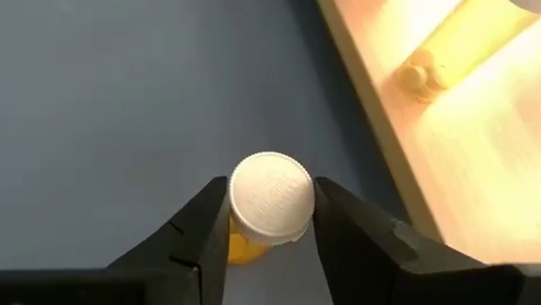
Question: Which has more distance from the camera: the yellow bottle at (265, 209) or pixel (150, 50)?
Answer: Pixel (150, 50) lies farther out.

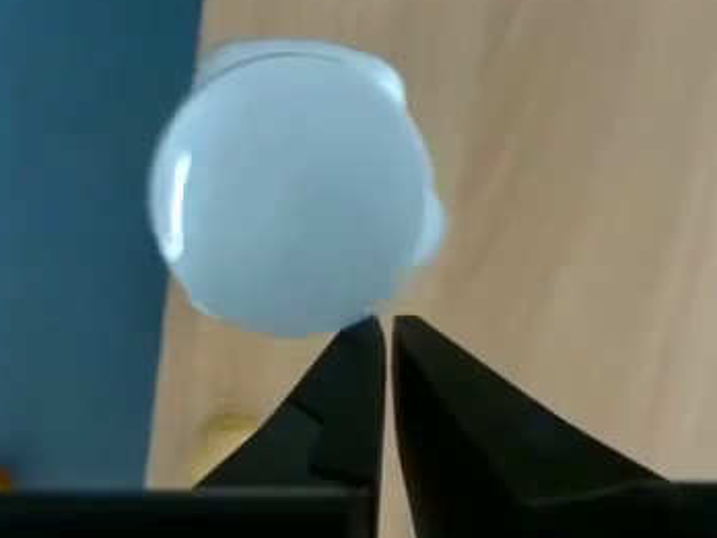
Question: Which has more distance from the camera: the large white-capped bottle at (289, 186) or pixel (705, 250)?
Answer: Pixel (705, 250) lies farther out.

